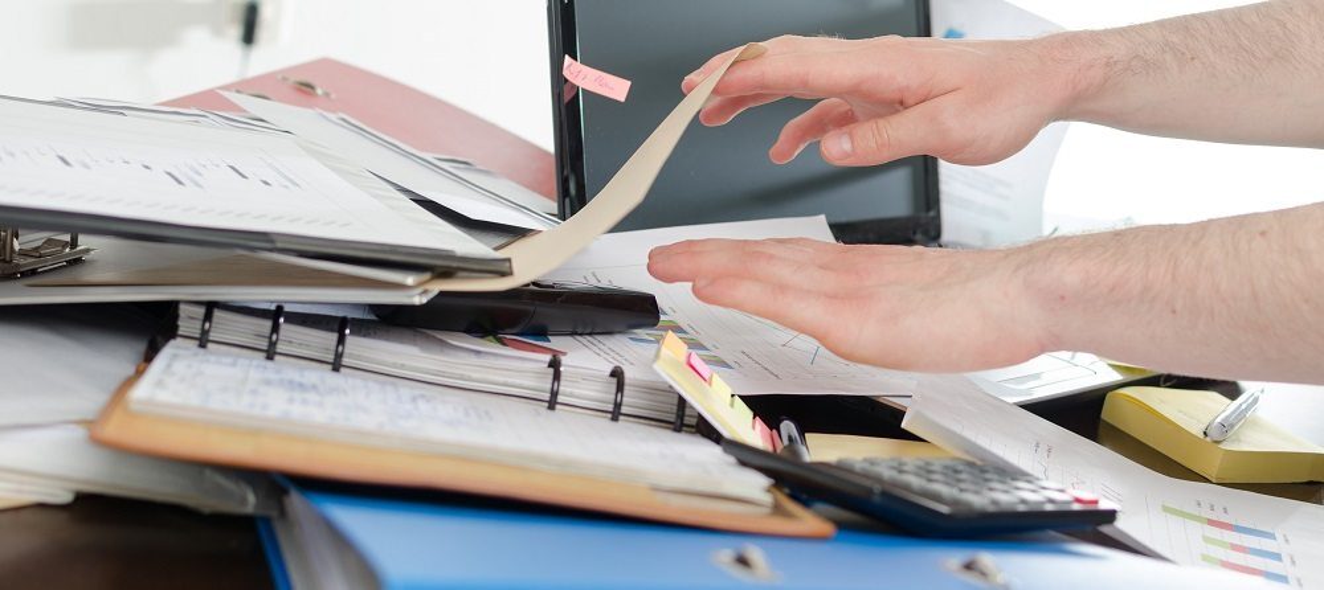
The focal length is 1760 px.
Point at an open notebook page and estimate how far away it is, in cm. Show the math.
Pixel: (430, 420)
Opposite edges: (144, 377), (764, 478)
Apparent size = sqrt((764 - 144)^2 + (478 - 377)^2) = 628 px
True size: about 20.4 cm
Distance = focal length * true size / apparent size = 1760 * 20.4 / 628 = 57.2 cm
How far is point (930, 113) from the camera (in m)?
0.87
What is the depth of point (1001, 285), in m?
0.72
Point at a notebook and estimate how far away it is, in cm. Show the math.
Pixel: (432, 439)
Opposite edges: (119, 392), (829, 524)
Apparent size = sqrt((829 - 119)^2 + (524 - 392)^2) = 722 px
True size: about 22.8 cm
Distance = focal length * true size / apparent size = 1760 * 22.8 / 722 = 55.6 cm
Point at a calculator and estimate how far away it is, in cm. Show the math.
Pixel: (934, 492)
Opposite edges: (722, 447), (1116, 516)
Apparent size = sqrt((1116 - 722)^2 + (516 - 447)^2) = 400 px
True size: about 13.6 cm
Distance = focal length * true size / apparent size = 1760 * 13.6 / 400 = 59.8 cm
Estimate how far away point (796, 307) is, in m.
0.72
